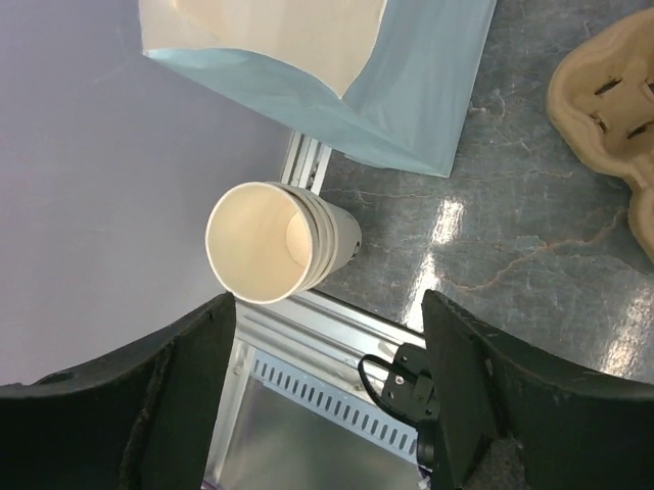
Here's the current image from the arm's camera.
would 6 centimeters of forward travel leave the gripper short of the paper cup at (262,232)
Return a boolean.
True

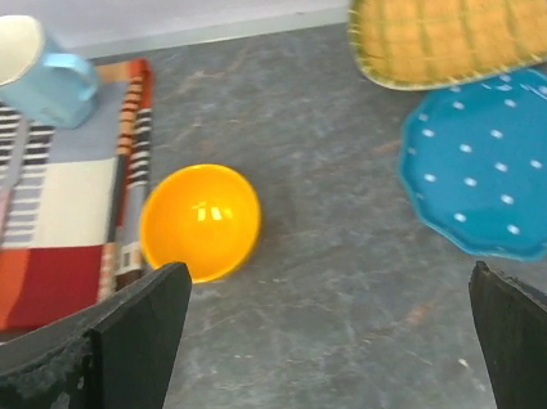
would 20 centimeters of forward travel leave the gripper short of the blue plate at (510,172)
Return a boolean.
True

